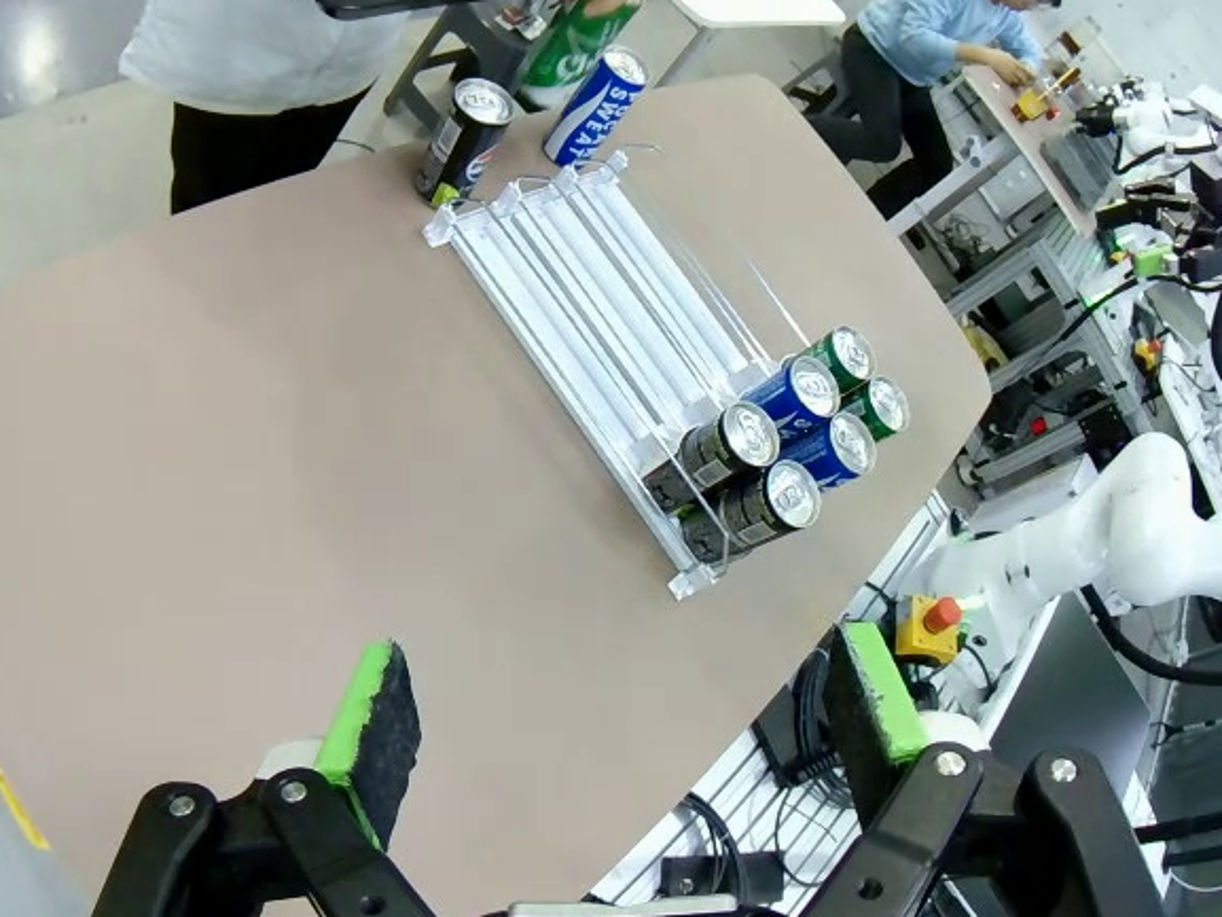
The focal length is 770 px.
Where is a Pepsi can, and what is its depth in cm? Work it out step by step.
Pixel: (839, 452)
Edge pixels: (818, 430), (847, 479)
Size in pixels = sqrt((847 - 818)**2 + (479 - 430)**2) = 57 px
Physical size ~ 4.5 cm
Distance from the camera = focal length * physical size / size in pixels = 770 * 4.5 / 57 = 60.8 cm
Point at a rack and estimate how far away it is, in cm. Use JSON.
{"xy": [627, 325], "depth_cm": 69.8}
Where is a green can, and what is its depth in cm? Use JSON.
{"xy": [882, 405], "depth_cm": 61.1}
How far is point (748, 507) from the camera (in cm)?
55.6
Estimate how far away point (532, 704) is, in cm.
52.7
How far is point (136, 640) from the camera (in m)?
0.420
